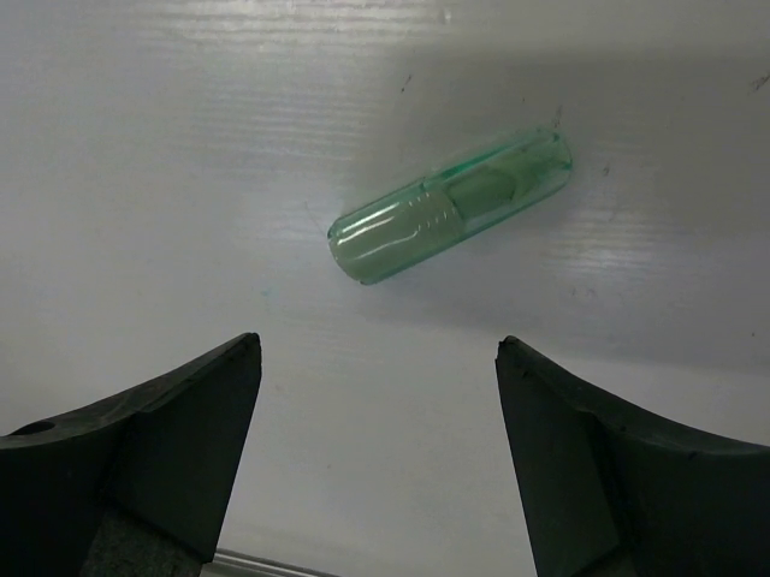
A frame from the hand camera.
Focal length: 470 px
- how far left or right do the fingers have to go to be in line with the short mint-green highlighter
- Right: 2.3 centimetres.
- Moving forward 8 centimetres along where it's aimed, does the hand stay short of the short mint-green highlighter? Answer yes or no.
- No.
